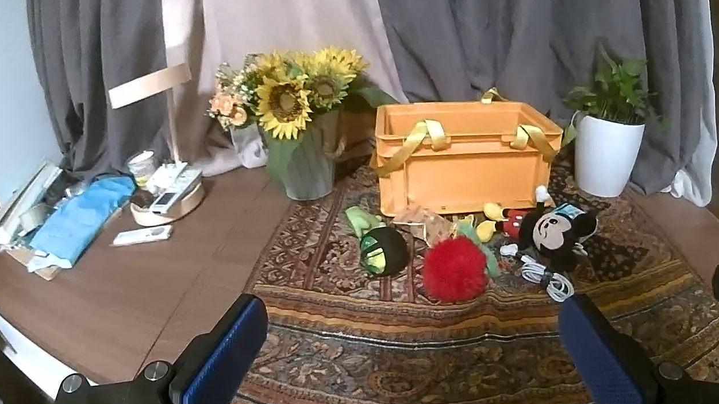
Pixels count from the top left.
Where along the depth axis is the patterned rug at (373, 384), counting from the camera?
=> 31.1 centimetres.
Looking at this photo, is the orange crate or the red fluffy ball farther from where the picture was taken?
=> The orange crate.
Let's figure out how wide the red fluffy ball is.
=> 7.2 centimetres.
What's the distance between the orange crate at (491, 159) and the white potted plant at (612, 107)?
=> 26.0 centimetres.
